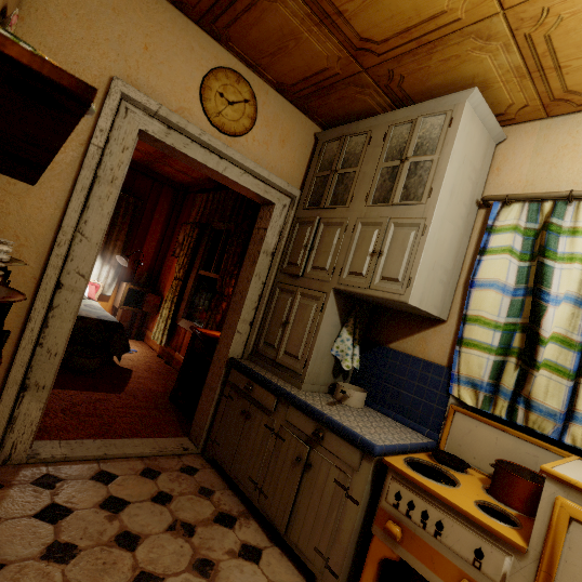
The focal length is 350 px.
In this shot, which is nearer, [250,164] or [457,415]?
[457,415]

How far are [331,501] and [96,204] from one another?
213cm

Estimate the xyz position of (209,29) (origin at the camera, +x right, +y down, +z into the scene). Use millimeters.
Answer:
(-532, -1725, 2327)

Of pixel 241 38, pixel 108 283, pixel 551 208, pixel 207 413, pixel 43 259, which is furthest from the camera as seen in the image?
pixel 108 283

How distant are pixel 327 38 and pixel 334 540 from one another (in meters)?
2.77

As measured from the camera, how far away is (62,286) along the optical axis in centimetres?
210

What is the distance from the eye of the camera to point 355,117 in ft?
8.98

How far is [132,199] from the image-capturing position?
604cm

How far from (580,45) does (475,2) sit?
21.8 inches

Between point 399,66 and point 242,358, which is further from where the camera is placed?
point 242,358

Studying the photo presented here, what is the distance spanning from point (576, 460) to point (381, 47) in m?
2.36

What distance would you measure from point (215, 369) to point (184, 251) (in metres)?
3.08

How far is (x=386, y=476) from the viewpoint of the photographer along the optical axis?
162cm

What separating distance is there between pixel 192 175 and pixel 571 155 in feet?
17.0

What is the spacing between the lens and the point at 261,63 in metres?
2.48

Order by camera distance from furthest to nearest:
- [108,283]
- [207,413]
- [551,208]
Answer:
[108,283] > [207,413] > [551,208]

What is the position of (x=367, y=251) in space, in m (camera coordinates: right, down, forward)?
(0.50, -0.26, 2.22)

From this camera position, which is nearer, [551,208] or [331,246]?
[551,208]

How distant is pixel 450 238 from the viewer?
2.08 m

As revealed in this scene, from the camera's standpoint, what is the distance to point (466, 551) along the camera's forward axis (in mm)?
1284

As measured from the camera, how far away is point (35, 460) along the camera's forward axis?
2.15 metres

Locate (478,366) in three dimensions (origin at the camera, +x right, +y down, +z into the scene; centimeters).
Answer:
(110, 44, 196)

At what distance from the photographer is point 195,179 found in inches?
234
